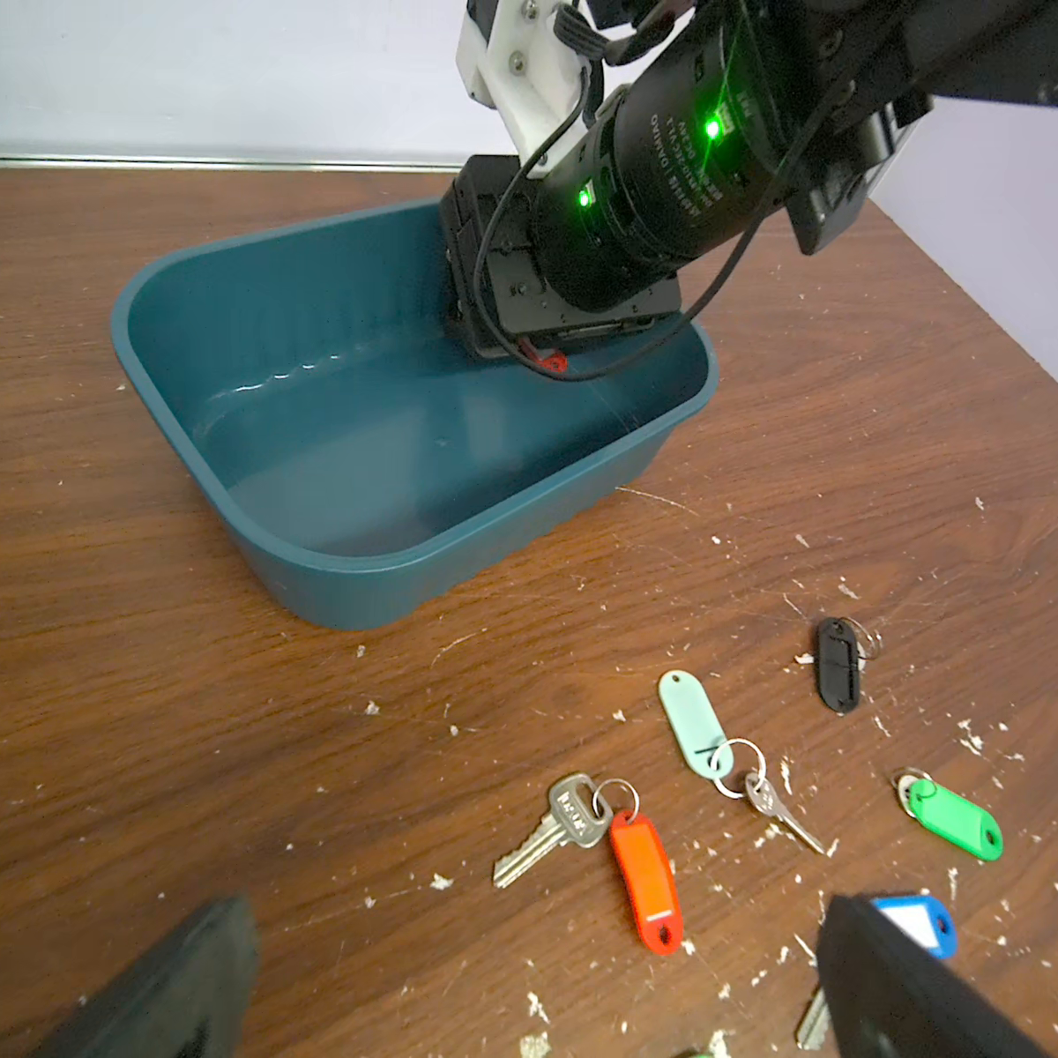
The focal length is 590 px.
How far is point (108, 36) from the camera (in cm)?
34.3
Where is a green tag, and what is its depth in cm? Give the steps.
Location: (955, 817)
Edges: (896, 785), (1002, 845)
Size in the image = √((1002 - 896)² + (845 - 785)²) = 122 px
Actual size ≈ 5.7 cm
Distance = focal length × actual size / size in the image = 590 × 5.7 / 122 = 27.6 cm
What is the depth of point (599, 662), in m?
0.28
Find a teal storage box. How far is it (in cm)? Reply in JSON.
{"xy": [384, 460], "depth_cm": 29.8}
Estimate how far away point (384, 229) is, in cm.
28.5
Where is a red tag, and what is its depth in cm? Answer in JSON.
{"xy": [637, 846], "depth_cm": 23.0}
